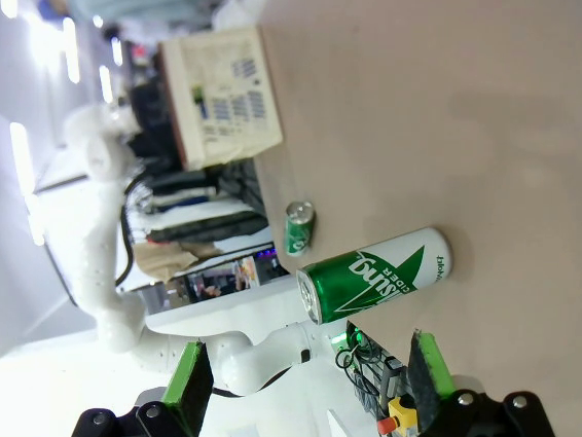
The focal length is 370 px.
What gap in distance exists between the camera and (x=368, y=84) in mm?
380

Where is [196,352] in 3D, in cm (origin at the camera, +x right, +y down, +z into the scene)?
(-3.7, 5.2, 13.7)

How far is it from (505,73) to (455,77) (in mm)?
52

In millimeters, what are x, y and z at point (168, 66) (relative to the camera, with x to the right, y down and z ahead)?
(-230, -286, 643)

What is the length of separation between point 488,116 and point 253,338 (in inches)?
69.83

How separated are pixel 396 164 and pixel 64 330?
259.2 cm

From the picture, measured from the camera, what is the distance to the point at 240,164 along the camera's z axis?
1.69 meters

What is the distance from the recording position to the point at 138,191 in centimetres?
176.7

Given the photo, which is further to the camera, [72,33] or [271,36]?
[72,33]

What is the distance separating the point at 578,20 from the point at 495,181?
134 millimetres

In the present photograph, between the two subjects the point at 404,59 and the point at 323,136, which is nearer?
the point at 404,59

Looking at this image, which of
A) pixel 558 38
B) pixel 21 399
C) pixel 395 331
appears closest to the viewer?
pixel 558 38

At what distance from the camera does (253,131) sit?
0.73m

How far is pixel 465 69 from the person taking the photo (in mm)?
240

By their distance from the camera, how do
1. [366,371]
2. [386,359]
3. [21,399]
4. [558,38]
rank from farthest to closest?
[21,399] > [366,371] > [386,359] > [558,38]

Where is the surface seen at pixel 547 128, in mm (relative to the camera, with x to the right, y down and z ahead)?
(155, -56, 186)

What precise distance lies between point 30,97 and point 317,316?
3.75 m

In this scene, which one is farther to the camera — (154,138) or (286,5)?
(154,138)

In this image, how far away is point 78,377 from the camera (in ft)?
5.39

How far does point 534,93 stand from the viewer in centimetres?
18.8

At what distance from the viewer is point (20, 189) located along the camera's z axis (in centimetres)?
244.4

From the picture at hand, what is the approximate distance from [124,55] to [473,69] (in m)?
4.53

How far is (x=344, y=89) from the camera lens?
0.44 m
